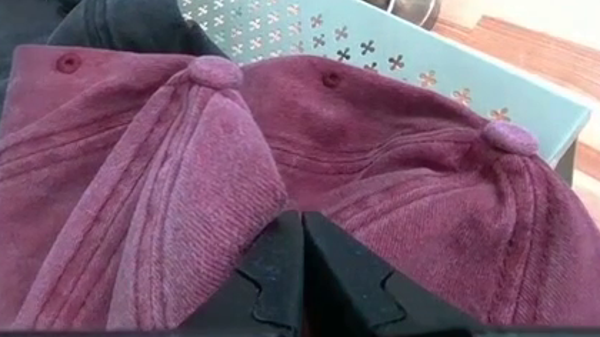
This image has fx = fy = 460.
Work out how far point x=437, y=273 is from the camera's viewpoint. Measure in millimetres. 122 millimetres.
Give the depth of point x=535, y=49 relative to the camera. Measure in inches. 12.8 inches.
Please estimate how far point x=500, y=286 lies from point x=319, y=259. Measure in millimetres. 61 millimetres.
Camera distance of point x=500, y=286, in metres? 0.121 metres.
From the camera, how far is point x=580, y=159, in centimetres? 30.0 centimetres.
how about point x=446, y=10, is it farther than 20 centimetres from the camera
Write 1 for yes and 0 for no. 1
